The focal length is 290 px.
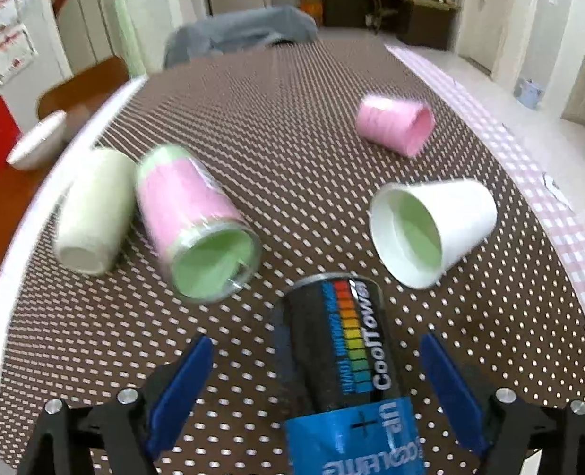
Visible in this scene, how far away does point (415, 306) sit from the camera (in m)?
0.185

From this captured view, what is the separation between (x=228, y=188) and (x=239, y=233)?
0.097 metres

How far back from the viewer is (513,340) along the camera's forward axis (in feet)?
0.509

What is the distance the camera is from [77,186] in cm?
20.6

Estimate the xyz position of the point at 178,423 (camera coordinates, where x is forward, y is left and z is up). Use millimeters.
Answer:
(74, 38, -58)

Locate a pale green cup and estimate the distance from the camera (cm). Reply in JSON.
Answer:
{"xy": [93, 211], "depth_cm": 20.9}

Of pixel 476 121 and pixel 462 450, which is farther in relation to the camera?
pixel 476 121

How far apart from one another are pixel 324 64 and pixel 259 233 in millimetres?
419

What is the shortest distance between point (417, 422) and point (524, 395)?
84 millimetres

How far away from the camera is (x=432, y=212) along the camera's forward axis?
0.498 feet

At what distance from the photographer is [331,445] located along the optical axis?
0.083 meters

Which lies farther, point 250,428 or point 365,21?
point 365,21

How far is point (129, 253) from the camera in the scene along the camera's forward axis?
0.234m

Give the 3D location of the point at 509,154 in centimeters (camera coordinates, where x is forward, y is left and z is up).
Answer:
(29.0, -27.8, 11.5)

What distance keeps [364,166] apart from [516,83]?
3145 millimetres

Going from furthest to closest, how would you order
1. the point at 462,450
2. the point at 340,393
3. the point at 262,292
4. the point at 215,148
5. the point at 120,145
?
the point at 120,145 → the point at 215,148 → the point at 262,292 → the point at 462,450 → the point at 340,393

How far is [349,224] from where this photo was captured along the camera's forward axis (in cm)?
23.4

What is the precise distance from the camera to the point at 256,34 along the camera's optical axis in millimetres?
757

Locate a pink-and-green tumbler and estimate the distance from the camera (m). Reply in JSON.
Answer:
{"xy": [197, 230], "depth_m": 0.167}
